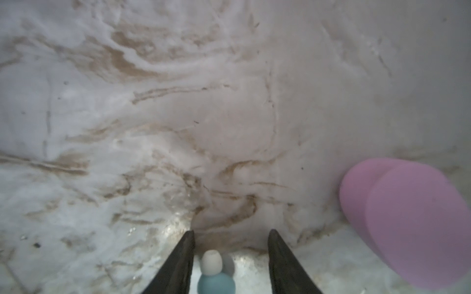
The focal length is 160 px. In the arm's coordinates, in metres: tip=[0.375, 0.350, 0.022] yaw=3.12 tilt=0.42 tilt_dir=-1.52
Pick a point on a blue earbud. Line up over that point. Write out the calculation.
Blue earbud: pixel (215, 279)
Where the gripper would land: (230, 236)
Gap right in the image ≈ -0.008 m
Gap up in the image ≈ -0.015 m
Image right, in the arm's axes = (cos(yaw), sin(yaw)) = (cos(3.12), sin(3.12)) = (-1.000, 0.022)
Image up, in the arm's axes = (-sin(yaw), cos(yaw)) = (-0.022, -1.000)
Move = gap right * image right + gap up * image up = -0.008 * (-1.000, 0.022) + (-0.015) * (-0.022, -1.000) = (0.008, 0.015) m
Goal = tip + move = (0.375, 0.350) + (0.008, 0.015) = (0.383, 0.365) m
Length of the move = sqrt(0.008^2 + 0.015^2) = 0.017 m
Lined up already (within 0.02 m)? 0.017 < 0.02, so yes
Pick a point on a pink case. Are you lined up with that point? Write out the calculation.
Pink case: pixel (412, 223)
Where the gripper would land: (230, 236)
Gap right in the image ≈ 0.083 m
Gap up in the image ≈ 0.019 m
Image right, in the arm's axes = (cos(yaw), sin(yaw)) = (cos(3.12), sin(3.12)) = (-1.000, 0.022)
Image up, in the arm's axes = (-sin(yaw), cos(yaw)) = (-0.022, -1.000)
Move = gap right * image right + gap up * image up = 0.083 * (-1.000, 0.022) + 0.019 * (-0.022, -1.000) = (-0.083, -0.017) m
Goal = tip + move = (0.375, 0.350) + (-0.083, -0.017) = (0.292, 0.333) m
Length of the move = sqrt((-0.083)^2 + (-0.017)^2) = 0.085 m
Lined up (within 0.02 m)? 0.085 >= 0.02, so no
